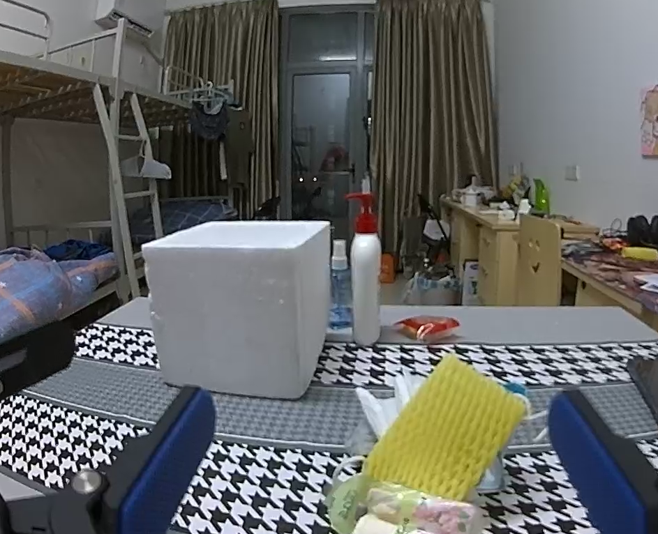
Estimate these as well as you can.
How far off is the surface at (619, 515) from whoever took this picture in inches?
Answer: 2.4
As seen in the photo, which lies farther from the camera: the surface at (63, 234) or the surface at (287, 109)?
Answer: surface at (287, 109)
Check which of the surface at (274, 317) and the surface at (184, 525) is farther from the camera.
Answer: surface at (274, 317)
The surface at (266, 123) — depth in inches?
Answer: 155.8
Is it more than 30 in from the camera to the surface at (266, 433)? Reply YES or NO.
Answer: NO
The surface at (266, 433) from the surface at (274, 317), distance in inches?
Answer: 4.4
